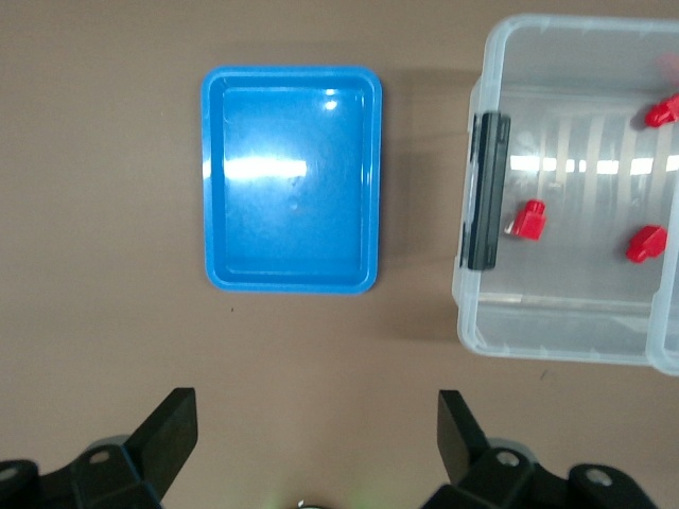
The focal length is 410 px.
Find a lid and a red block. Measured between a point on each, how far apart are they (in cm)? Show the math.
Lid: at (291, 133), depth ≈ 62.5 cm
Red block: at (649, 243), depth ≈ 59.9 cm
Gap in the image plane ≈ 55.7 cm
Depth gap = 62.5 - 59.9 = 2.6 cm
Total distance = √(gap in the image plane² + depth gap²) = √(55.7² + 2.6²) = 55.8 cm
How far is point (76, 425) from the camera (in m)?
0.710
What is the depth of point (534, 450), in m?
0.689
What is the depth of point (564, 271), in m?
0.642
